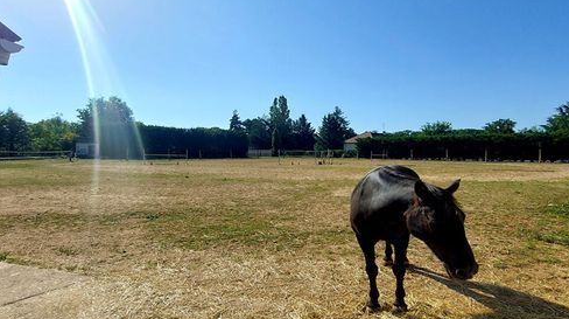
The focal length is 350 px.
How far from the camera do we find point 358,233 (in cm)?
394

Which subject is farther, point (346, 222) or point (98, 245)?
point (346, 222)

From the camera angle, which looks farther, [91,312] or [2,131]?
[2,131]

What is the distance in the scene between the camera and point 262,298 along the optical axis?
400cm

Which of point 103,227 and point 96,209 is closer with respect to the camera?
point 103,227

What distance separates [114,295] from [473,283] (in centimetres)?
429

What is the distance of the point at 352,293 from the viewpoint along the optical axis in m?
4.07

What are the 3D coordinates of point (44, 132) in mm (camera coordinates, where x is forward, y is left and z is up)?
(79042, 51057, 5768)

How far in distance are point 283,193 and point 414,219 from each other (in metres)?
11.1

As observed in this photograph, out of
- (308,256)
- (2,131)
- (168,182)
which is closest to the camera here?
(308,256)

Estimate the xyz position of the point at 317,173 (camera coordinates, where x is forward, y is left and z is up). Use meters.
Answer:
(24.95, -2.42, -0.99)

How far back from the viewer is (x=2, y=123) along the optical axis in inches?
2361

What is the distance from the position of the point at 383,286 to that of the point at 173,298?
2.45m

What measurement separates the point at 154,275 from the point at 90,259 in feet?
4.82

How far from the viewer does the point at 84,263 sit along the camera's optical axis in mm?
5460

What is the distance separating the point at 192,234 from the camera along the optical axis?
285 inches

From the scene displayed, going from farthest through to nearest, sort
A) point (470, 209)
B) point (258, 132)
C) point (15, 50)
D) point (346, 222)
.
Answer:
point (258, 132), point (470, 209), point (346, 222), point (15, 50)

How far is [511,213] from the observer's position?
9000 mm

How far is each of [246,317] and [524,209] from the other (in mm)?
9238

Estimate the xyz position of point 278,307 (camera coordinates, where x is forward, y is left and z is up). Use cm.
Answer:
(372, 6, -155)

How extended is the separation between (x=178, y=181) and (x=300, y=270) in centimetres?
1487

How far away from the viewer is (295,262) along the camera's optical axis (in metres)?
5.34

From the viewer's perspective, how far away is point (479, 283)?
434 centimetres
